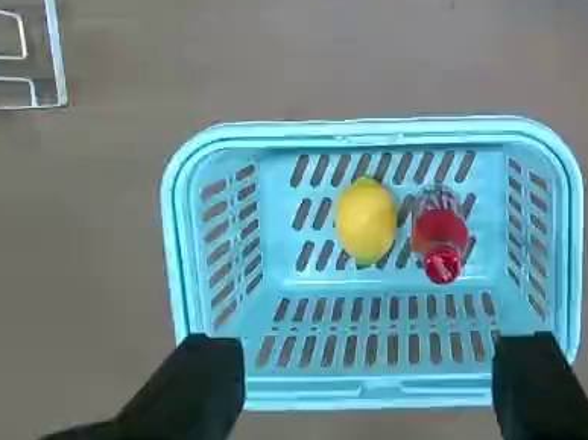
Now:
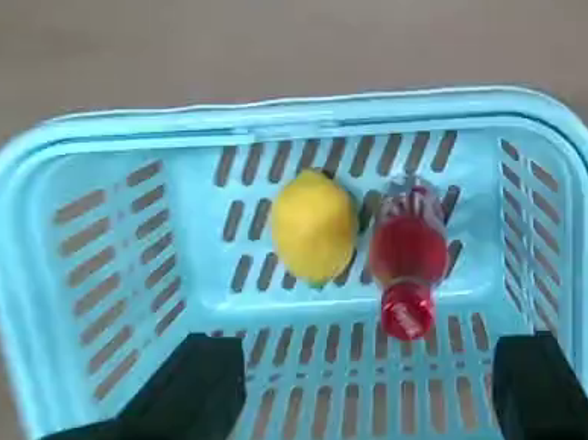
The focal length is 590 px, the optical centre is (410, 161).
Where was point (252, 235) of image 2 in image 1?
[316, 226]
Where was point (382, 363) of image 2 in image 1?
[414, 321]
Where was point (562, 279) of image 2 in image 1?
[549, 251]
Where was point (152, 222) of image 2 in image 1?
[248, 209]
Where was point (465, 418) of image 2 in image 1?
[478, 355]
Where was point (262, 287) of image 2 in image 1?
[320, 267]
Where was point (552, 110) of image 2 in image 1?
[543, 131]
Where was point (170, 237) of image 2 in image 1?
[257, 223]
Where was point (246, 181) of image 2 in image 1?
[314, 183]
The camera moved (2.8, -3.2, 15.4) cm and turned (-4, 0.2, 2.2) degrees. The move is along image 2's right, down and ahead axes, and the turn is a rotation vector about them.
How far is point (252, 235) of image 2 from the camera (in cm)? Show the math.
Match in image 1: (316, 226)
Lens distortion: small
With the camera's turn undone = (316, 226) rotated by (4, -0.2, -2.2) degrees = (316, 188)
Disparity in x = 316 - 252 = 64 px
Pixels from centre = 316 - 410 = -94 px
Depth = (focal length * move right - pixels from centre * move ahead) / disparity = (590 * 2.8 - (-94) * 15.4) / 64 = (1652 - (-1447.6)) / 64 = 3099.6 / 64 = 48.4 cm
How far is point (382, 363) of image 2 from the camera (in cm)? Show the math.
Match in image 1: (414, 321)
Lens distortion: small
With the camera's turn undone = (414, 321) rotated by (4, -0.2, -2.2) degrees = (417, 277)
Disparity in y = 277 - 363 = -86 px
Pixels from centre = 277 - 161 = 116 px
Depth = (focal length * move down - pixels from centre * move ahead) / disparity = (590 * (-3.2) - 116 * 15.4) / (-86) = (-1888 - 1786.4) / (-86) = -3674.4 / (-86) = 42.7 cm
